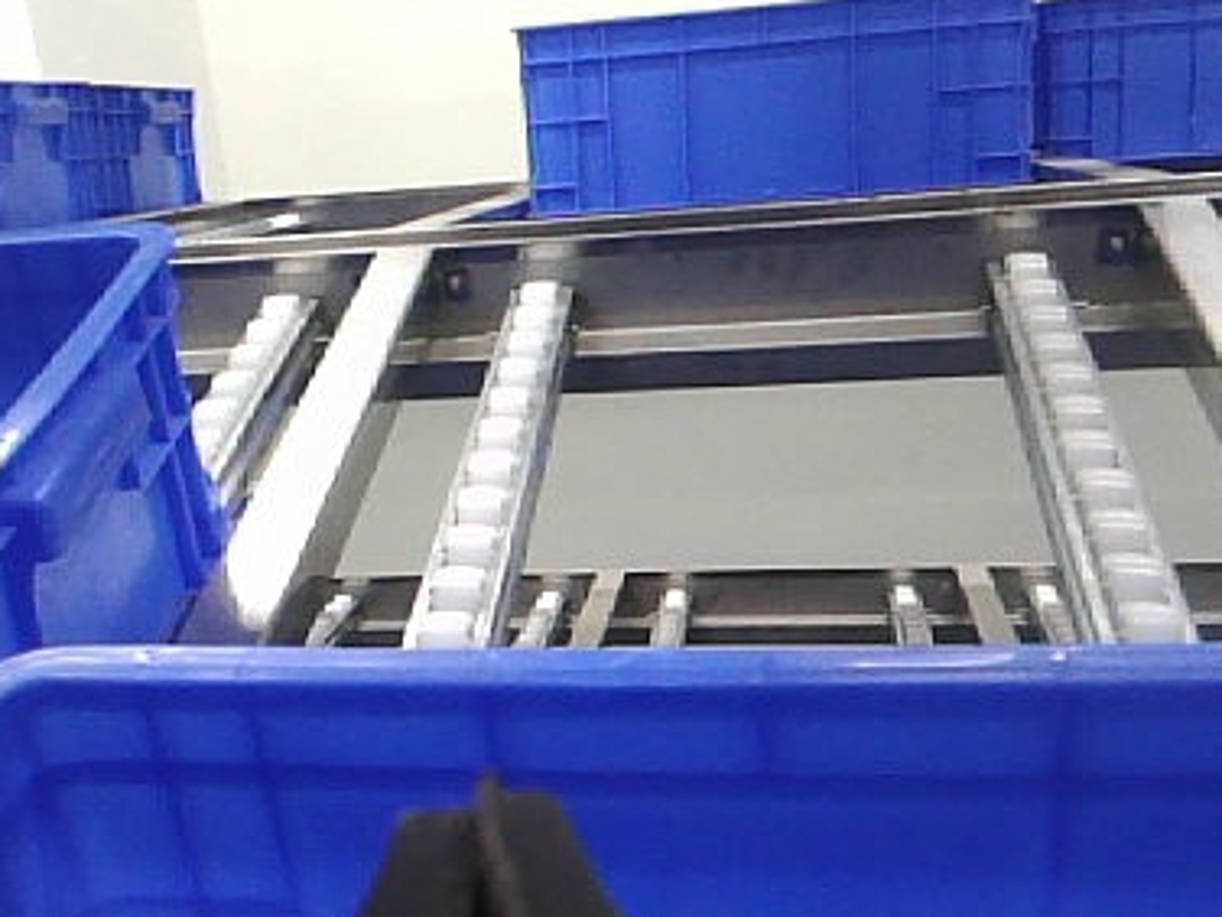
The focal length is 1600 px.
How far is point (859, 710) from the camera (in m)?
0.392
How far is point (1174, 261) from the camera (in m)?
0.939
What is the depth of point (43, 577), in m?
0.590
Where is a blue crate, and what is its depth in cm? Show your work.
Location: (843, 92)
Opposite edges: (530, 121), (1032, 81)
Apparent span = sqrt((1032 - 530)**2 + (121 - 81)**2) = 504 px
Real span ~ 42.9 cm
Distance from the camera = focal length * real span / apparent span = 1600 * 42.9 / 504 = 136.2 cm
